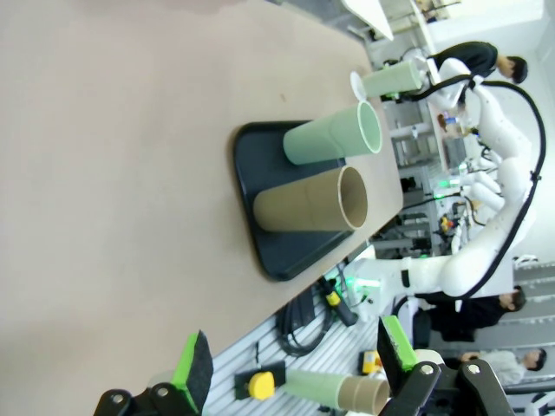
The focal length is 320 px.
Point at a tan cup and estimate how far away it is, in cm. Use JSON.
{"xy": [328, 201], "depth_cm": 38.5}
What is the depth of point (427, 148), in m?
2.856
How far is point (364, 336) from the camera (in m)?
1.030
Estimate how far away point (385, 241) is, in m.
2.361
